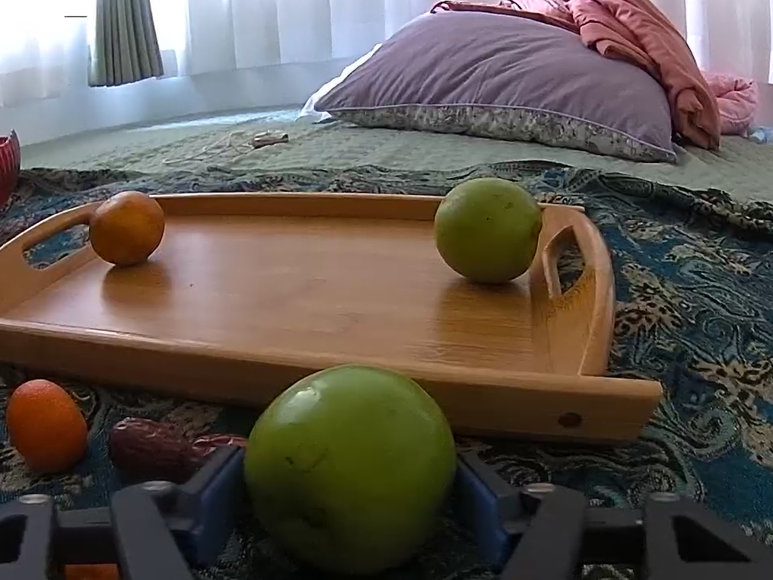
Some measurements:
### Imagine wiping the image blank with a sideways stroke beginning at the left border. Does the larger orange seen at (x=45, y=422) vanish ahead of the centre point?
Yes.

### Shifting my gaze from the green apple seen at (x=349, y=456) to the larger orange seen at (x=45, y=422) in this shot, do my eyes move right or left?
Left.

